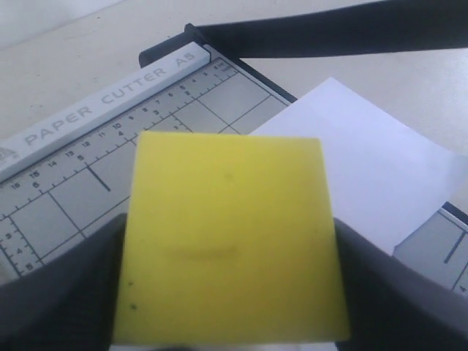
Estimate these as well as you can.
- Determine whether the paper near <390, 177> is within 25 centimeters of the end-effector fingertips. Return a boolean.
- true
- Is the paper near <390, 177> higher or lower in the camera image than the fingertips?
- higher
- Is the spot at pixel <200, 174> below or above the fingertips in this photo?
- above
